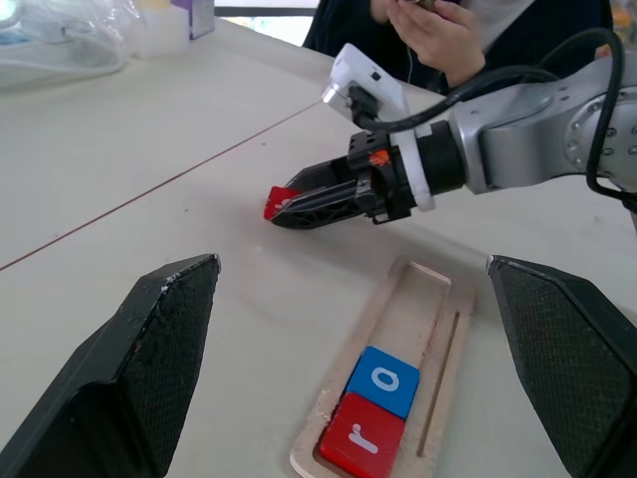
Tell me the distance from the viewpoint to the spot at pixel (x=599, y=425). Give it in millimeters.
63
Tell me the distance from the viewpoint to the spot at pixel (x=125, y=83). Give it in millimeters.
413
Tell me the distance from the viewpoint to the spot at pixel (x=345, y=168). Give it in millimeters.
280
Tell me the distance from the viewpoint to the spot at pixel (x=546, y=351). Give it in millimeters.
77
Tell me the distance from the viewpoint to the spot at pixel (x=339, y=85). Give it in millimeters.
223
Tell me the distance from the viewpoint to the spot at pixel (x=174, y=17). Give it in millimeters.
466
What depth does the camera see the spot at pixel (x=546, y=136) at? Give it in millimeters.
215
